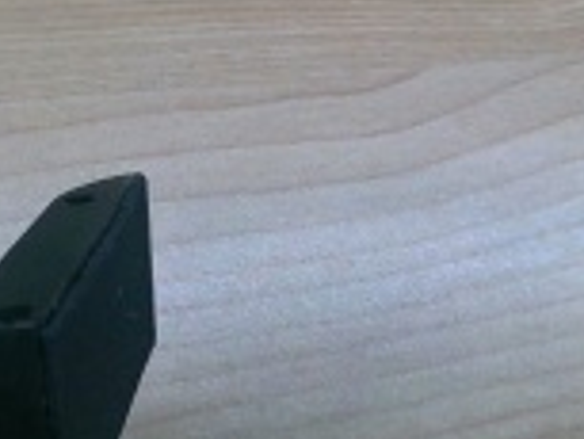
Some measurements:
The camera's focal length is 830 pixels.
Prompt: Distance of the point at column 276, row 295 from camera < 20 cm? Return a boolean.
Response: true

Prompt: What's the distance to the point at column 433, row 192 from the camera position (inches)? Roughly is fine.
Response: I'd say 6 in.

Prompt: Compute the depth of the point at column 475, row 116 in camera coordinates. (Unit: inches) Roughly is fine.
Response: 6 in.

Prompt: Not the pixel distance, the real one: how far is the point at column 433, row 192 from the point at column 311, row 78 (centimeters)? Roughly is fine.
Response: Roughly 3 cm.

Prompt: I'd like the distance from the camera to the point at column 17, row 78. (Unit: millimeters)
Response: It's 151 mm away.

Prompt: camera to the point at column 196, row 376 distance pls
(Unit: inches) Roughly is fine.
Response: Estimated at 5 in.

